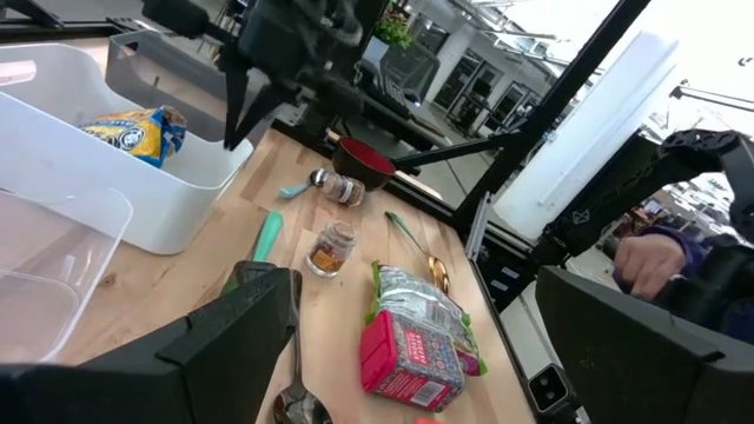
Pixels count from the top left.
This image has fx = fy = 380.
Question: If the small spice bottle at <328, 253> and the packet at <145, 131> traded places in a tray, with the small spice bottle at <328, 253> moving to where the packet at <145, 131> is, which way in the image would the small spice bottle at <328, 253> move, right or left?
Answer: Left

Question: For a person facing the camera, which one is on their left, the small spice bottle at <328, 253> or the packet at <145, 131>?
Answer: The small spice bottle

